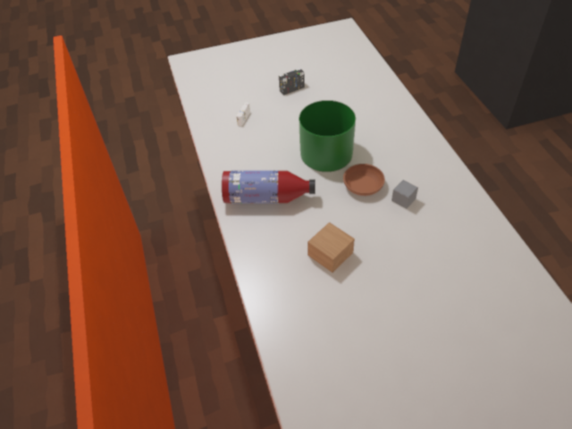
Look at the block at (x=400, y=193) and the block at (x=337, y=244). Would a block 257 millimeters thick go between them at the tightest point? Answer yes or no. No.
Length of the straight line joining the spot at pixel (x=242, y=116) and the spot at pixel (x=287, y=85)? 149 millimeters.
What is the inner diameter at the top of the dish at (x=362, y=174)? 78 millimeters.
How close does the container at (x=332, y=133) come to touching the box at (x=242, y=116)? 157 millimeters.
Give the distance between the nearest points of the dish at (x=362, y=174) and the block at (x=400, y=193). 27 millimeters.
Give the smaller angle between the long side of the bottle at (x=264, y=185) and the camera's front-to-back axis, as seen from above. 85 degrees.
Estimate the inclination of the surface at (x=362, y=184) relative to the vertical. 90 degrees.
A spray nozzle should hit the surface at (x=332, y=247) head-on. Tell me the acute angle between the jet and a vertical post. 0 degrees.
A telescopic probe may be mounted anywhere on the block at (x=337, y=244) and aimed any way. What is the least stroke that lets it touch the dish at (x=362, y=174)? 110 millimeters.
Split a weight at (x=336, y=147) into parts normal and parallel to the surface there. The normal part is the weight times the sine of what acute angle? 0 degrees.
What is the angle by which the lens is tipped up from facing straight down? 41 degrees.
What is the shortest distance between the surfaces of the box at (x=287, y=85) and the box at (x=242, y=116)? 98 millimeters.
